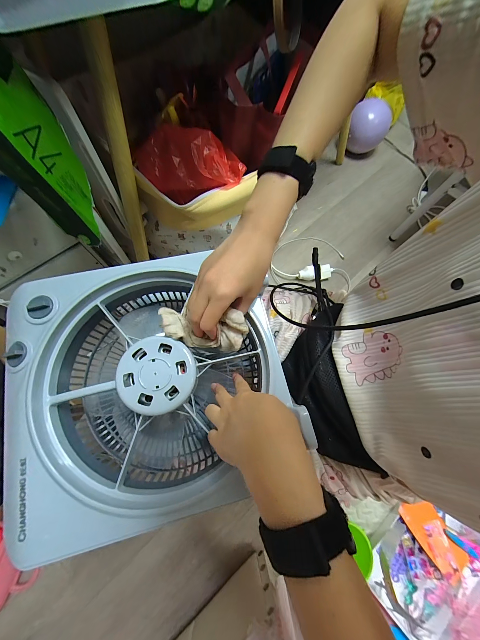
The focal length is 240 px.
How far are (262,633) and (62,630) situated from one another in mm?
609

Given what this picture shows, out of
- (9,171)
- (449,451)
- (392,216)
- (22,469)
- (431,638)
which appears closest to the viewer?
(449,451)

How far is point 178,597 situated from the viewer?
0.648 m

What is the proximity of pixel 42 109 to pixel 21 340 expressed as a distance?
32.5 cm

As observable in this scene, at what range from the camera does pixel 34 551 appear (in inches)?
9.11

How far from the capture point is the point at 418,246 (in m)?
0.255

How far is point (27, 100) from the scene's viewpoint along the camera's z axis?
308 millimetres

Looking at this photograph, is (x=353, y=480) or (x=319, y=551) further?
(x=353, y=480)

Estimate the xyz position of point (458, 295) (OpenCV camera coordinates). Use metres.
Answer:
(0.196, -0.022, 0.212)

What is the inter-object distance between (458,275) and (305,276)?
0.724 metres

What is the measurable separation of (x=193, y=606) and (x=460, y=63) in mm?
1126

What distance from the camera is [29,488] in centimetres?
24.9

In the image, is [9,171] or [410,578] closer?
[9,171]

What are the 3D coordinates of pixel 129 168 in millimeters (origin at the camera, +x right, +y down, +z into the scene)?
(-237, -325, 508)

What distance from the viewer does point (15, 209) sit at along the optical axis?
0.559 metres

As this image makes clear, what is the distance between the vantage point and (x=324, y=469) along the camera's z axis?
36.6 centimetres

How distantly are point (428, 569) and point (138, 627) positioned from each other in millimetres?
799

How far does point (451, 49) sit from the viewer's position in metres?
0.193

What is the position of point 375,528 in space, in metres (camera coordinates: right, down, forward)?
(0.402, 0.618, 0.703)

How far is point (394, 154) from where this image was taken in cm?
120.9

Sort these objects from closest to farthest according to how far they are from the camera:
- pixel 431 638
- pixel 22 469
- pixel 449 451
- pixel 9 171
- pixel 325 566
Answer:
pixel 325 566, pixel 449 451, pixel 22 469, pixel 9 171, pixel 431 638

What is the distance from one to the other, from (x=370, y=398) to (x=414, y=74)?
349 millimetres

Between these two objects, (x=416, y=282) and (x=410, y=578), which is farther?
(x=410, y=578)
